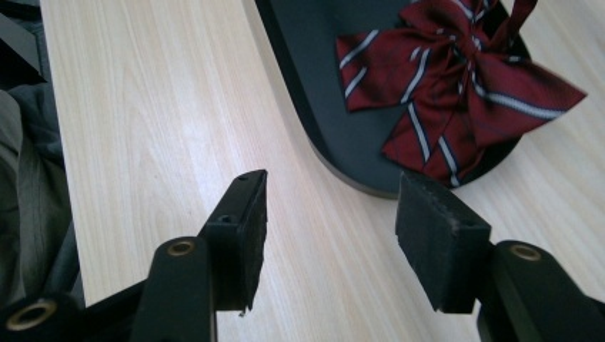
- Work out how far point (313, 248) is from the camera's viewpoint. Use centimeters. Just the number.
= 21.9
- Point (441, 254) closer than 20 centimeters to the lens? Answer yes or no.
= Yes
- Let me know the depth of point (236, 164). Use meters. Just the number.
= 0.241
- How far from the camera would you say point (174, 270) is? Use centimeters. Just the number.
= 6.1
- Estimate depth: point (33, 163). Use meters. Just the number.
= 0.337
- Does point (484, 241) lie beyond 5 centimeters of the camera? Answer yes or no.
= Yes
